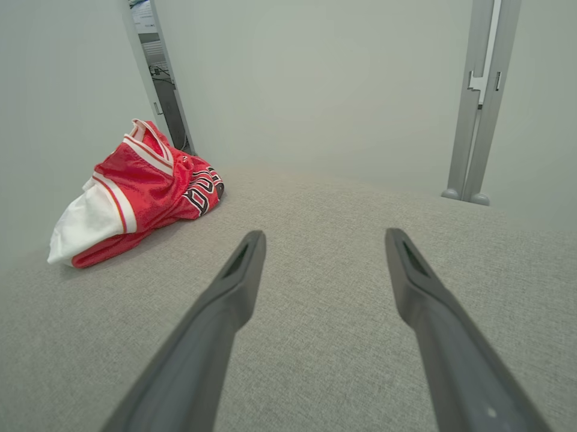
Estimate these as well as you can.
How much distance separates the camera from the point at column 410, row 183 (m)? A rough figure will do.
0.75
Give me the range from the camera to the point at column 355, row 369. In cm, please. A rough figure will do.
20
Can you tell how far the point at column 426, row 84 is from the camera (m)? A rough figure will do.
0.63
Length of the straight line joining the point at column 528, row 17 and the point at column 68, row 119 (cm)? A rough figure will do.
102
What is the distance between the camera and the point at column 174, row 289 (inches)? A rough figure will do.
12
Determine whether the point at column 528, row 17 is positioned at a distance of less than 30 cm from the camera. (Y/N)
N
